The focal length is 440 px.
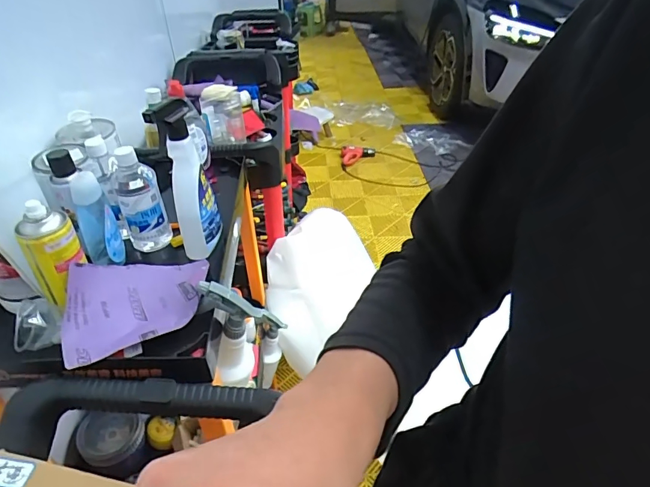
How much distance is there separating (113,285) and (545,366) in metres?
0.53

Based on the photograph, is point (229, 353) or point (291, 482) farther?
point (229, 353)

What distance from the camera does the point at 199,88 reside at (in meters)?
1.30

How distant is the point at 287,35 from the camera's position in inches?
68.22

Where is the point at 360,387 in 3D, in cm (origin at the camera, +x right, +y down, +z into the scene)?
(1.9, 8.0, 25.0)

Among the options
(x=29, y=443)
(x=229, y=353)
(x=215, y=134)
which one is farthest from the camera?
(x=215, y=134)

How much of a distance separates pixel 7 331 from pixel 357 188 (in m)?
2.20

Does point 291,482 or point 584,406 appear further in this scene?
point 584,406

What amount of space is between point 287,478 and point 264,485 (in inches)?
0.40

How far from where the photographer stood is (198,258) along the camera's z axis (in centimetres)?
70.6

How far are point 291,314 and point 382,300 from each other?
873 mm

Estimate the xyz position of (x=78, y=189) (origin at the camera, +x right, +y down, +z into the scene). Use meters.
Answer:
(-0.351, -0.078, 0.599)

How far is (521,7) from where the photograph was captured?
2.24 m

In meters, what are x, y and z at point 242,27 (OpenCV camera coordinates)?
(-0.329, -0.864, 1.717)

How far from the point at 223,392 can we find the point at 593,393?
39.3 centimetres

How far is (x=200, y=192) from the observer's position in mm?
674

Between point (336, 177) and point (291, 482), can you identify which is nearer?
point (291, 482)

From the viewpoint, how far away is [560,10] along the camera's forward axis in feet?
7.63

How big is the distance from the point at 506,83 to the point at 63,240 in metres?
2.51

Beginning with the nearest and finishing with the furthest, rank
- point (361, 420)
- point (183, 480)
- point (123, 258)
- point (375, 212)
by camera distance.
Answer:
1. point (183, 480)
2. point (361, 420)
3. point (123, 258)
4. point (375, 212)

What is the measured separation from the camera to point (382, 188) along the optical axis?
268.7cm

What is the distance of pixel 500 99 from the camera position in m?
2.51

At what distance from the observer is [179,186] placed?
0.65 metres
